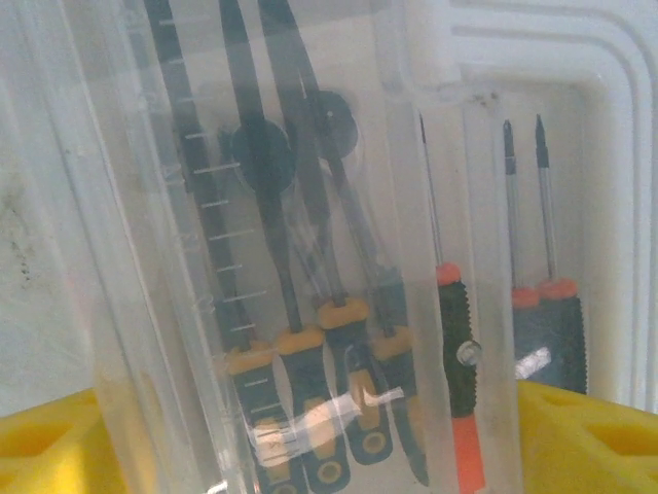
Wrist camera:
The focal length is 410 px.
Of the two, point (633, 417) and point (46, 278), the one nearest the camera is point (633, 417).
The z-distance from the camera to point (28, 200) is 16.5 centimeters.
The 3D distance between point (46, 278) and point (28, 200) comes to 3.4 centimeters.
Relative to the camera, point (637, 447) sits at a depth of 6.9 centimeters.
The real-world distance between point (633, 417) and point (591, 445) is approximately 1.5 centimeters.
Point (584, 415) sits 7.1 centimeters from the camera.
The distance separating point (584, 415) and point (637, 447) is roughly 0.9 centimeters.
The camera sees point (591, 445) at a depth of 6.2 centimeters.
